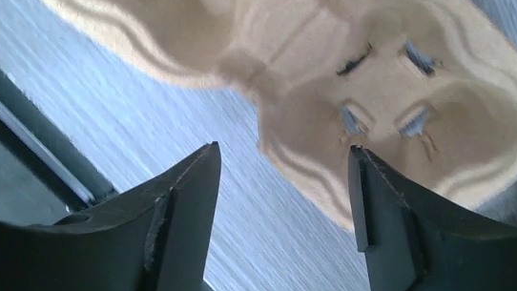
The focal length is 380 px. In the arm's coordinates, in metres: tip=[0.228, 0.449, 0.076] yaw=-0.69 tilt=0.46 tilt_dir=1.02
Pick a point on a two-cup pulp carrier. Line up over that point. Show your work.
Two-cup pulp carrier: pixel (299, 34)
Going straight down, the gripper lands at: (288, 136)
Gap right in the image ≈ 0.004 m
Gap up in the image ≈ 0.045 m
Image right, in the arm's axes = (cos(yaw), sin(yaw)) = (cos(-0.69), sin(-0.69)) = (0.771, -0.637)
Image up, in the arm's axes = (-sin(yaw), cos(yaw)) = (0.637, 0.771)
Move = gap right × image right + gap up × image up = 0.004 × (0.771, -0.637) + 0.045 × (0.637, 0.771) = (0.032, 0.032) m
New position = tip + move = (0.228, 0.449) + (0.032, 0.032) = (0.260, 0.481) m
Length of the move = √(0.032² + 0.032²) = 0.045 m
Lined up before moving (within 0.02 m)? 0.045 ≥ 0.02, so no
